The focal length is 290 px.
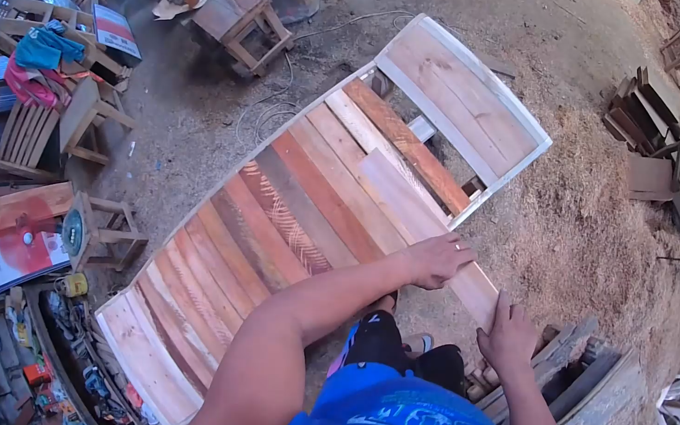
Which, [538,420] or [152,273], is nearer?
[538,420]

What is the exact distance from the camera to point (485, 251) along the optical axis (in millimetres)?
1175

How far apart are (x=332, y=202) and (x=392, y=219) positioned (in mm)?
188

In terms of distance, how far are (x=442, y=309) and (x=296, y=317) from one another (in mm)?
1065

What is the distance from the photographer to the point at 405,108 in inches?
50.40

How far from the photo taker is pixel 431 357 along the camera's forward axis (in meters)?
0.74

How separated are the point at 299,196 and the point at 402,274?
51.3 cm

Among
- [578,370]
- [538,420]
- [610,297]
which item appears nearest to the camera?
[538,420]

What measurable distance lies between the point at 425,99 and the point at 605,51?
2.04 metres

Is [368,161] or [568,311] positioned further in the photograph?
[568,311]

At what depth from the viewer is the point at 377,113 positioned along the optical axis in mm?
860

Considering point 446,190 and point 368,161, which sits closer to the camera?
point 368,161

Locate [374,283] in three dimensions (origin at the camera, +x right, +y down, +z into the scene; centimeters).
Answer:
(5.0, 10.7, 41.7)

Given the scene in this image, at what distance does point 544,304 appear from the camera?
102.9 cm

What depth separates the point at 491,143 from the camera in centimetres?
76.1

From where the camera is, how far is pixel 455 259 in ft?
1.53

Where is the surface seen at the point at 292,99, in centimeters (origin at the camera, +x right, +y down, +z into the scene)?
(-25.6, -58.3, 138.4)

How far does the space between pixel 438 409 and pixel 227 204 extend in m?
0.86

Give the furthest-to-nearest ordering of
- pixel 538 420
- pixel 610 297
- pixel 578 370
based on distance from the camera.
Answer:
pixel 610 297 > pixel 578 370 > pixel 538 420

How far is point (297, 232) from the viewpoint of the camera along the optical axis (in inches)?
34.29

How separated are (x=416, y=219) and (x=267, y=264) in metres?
0.50

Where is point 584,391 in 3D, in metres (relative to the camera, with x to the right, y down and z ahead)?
(0.646, 0.500, 0.433)

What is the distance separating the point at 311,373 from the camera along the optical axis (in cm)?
119.4
